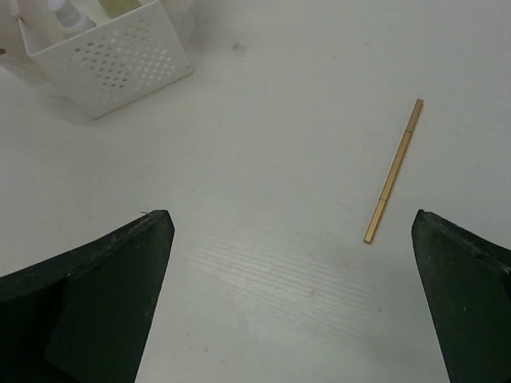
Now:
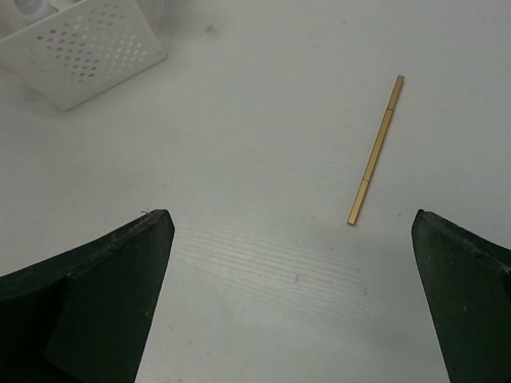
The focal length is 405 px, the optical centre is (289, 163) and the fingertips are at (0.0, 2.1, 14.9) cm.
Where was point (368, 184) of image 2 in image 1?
[385, 203]
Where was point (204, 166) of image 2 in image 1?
[225, 178]
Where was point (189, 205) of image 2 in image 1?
[210, 216]
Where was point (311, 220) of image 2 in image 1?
[328, 236]
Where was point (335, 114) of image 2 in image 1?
[354, 133]
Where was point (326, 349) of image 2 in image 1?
[339, 364]
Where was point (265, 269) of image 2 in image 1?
[282, 282]
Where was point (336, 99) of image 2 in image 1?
[356, 120]
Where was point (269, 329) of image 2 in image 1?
[284, 341]
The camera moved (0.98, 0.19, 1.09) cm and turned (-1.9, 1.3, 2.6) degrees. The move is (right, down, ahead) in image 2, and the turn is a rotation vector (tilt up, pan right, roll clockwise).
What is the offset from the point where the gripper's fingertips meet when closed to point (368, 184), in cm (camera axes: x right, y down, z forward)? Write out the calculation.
Same point in image 1: (385, 203)
Lens distortion: small
With the camera's turn undone = (385, 203) rotated by (1.9, -1.3, -2.6) degrees = (377, 185)
Shift in x = 377 - 368 = 9 px, too small to triangulate
Depth by eye ≈ 34.0 cm
Right of the camera = (x - centre x) * depth / focal length = (368 - 289) * 34.0 / 405 = 6.6 cm
Down from the camera = (y - centre y) * depth / focal length = (184 - 163) * 34.0 / 405 = 1.8 cm
From the fingertips = (right, down, depth) - fingertips = (6.6, 1.8, 34.0) - (0.0, 2.1, 14.9) = (6.6, -0.3, 19.1) cm
Between the fingers? no
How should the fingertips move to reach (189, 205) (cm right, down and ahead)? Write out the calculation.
Same point in image 1: (210, 216)
Lens distortion: small
With the camera's turn undone = (210, 216) rotated by (1.9, -1.3, -2.6) degrees = (203, 206)
Shift in x = 203 - 189 = 14 px
Pixels from centre = 203 - 289 = -86 px
Depth = (focal length * move right - pixels from centre * move ahead) / shift = (405 * 0.98 - (-86) * 1.09) / 14 = (396.9 - (-93.74)) / 14 = 490.64 / 14 = 35.0 cm
Right of the camera = (x - centre x) * depth / focal length = (189 - 289) * 35.0 / 405 = -8.6 cm
Down from the camera = (y - centre y) * depth / focal length = (205 - 163) * 35.0 / 405 = 3.6 cm
From the fingertips = (right, down, depth) - fingertips = (-8.6, 3.6, 35.0) - (0.0, 2.1, 14.9) = (-8.6, 1.5, 20.1) cm
Between the fingers? no
